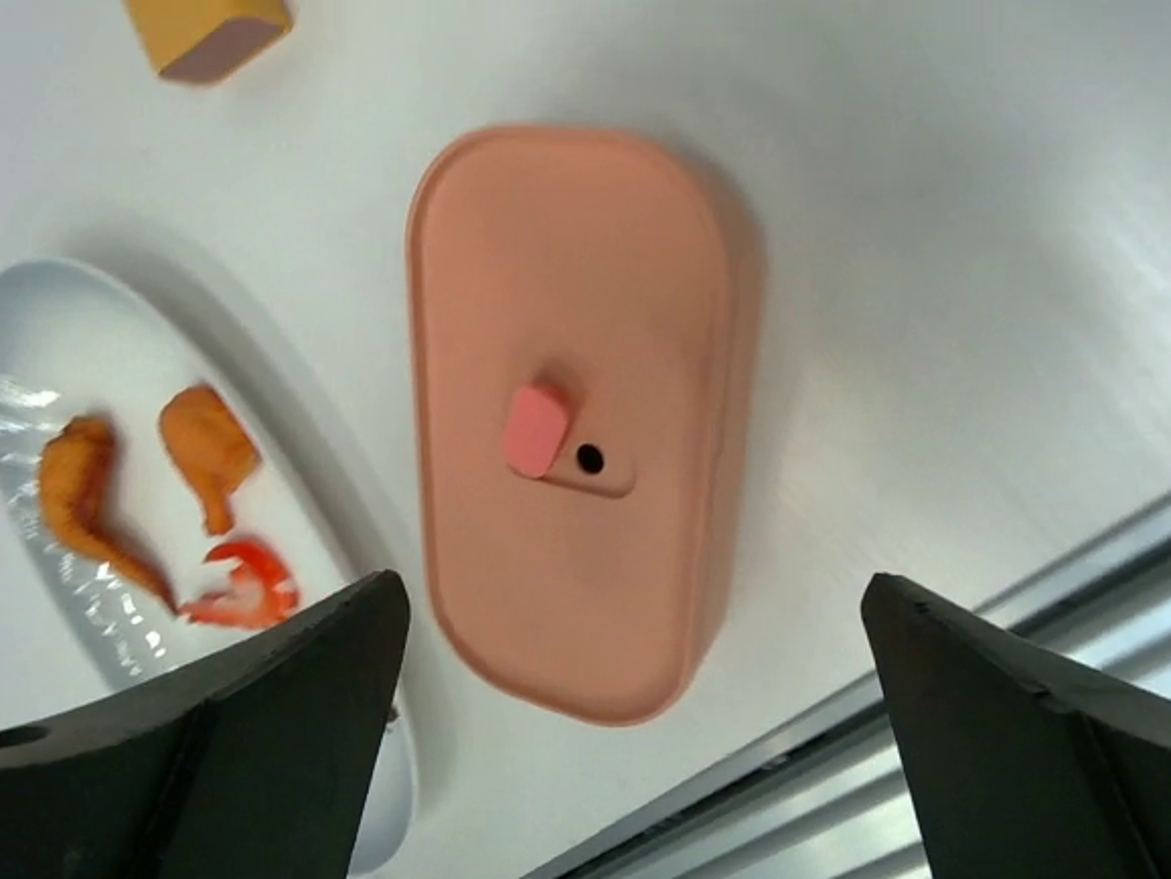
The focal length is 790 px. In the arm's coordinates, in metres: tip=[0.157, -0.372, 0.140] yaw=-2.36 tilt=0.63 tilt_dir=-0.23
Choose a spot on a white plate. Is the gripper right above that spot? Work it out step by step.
White plate: at (88, 345)
Spot straight below the gripper: (788, 431)
Gap right in the image ≈ -0.327 m
Gap up in the image ≈ 0.009 m
Image right, in the arm's axes = (cos(yaw), sin(yaw)) = (cos(-2.36), sin(-2.36)) = (-0.710, -0.704)
Image up, in the arm's axes = (-sin(yaw), cos(yaw)) = (0.704, -0.710)
Move = gap right × image right + gap up × image up = -0.327 × (-0.710, -0.704) + 0.009 × (0.704, -0.710) = (0.239, 0.224) m
Goal = tip + move = (0.157, -0.372) + (0.239, 0.224) = (0.396, -0.148) m
Length of the move = √(0.239² + 0.224²) = 0.328 m
Lined up (within 0.02 m)? 0.328 ≥ 0.02, so no
